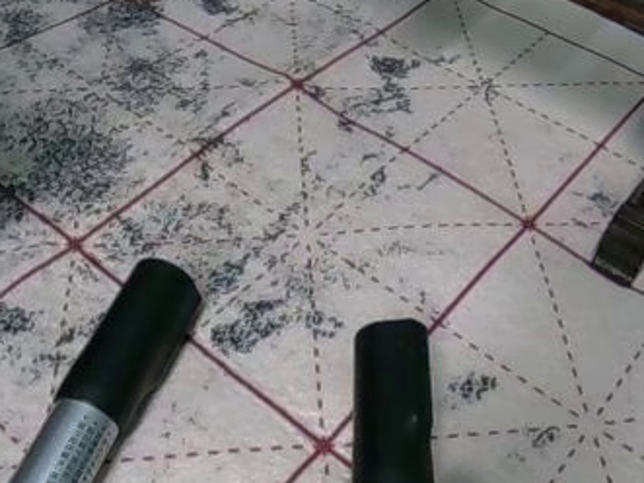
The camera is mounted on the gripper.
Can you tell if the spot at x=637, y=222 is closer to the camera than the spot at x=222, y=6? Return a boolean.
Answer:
True
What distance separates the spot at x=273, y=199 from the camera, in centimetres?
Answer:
About 24.4 cm.
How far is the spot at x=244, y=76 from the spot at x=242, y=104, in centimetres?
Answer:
About 1.6 cm.
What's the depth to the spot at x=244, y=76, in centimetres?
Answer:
About 28.6 cm.
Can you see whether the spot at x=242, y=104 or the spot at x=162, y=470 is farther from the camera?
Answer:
The spot at x=242, y=104.
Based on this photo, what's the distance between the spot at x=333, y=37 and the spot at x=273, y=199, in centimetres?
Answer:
About 9.2 cm.
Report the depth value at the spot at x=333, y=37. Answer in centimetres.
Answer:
About 30.4 cm.
